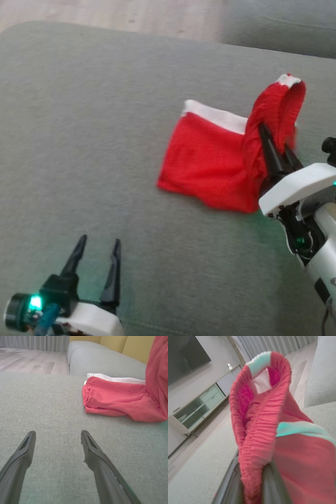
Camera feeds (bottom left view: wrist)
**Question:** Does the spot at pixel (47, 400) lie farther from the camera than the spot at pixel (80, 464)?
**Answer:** yes

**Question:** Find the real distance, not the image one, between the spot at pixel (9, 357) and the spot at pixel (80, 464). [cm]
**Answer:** 262.4cm

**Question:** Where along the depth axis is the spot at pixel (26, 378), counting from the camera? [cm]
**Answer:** 32.3cm

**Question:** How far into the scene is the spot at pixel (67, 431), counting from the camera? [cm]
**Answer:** 17.8cm

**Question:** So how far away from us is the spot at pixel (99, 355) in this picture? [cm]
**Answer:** 93.4cm

